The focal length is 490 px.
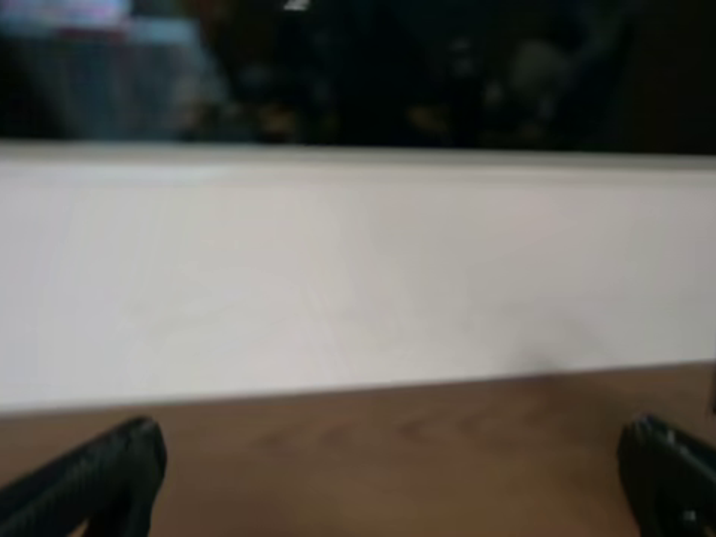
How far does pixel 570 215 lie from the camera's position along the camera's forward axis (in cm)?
69.8

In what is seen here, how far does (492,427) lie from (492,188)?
0.359 meters

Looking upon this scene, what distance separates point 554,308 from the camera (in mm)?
772

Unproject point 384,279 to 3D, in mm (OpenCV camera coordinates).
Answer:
(40, 16, 711)

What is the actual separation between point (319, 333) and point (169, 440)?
10.04 inches

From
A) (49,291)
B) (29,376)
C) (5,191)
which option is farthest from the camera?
(29,376)

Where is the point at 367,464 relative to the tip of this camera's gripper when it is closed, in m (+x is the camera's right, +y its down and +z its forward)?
(0.008, 0.234, 0.565)

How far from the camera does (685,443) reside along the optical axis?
2.95 inches

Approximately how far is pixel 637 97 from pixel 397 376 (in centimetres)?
60.3

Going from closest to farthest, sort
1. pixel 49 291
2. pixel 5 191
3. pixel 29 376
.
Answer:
pixel 5 191
pixel 49 291
pixel 29 376

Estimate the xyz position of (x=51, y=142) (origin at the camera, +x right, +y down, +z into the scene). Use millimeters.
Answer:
(-397, -164, 657)

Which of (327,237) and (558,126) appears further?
(558,126)

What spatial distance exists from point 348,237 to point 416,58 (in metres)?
0.278

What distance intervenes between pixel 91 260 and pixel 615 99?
0.811 m

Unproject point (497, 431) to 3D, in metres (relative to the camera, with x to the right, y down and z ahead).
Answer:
(0.211, 0.246, 0.713)

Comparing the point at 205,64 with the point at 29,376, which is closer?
the point at 205,64

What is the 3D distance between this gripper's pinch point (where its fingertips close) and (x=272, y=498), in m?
0.588

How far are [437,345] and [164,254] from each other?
0.425 metres

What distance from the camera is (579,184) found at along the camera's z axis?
678mm

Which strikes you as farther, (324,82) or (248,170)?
(324,82)

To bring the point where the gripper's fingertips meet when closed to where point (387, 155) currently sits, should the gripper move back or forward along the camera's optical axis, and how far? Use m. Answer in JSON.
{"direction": "forward", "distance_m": 0.561}

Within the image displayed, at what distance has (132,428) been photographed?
88 millimetres

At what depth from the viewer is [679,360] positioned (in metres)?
0.867

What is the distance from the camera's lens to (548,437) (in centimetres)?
70.5

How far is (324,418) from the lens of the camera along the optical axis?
735mm

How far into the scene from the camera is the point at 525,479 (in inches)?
25.10

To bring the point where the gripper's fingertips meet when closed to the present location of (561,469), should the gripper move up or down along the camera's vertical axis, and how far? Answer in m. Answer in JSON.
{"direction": "down", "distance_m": 0.246}
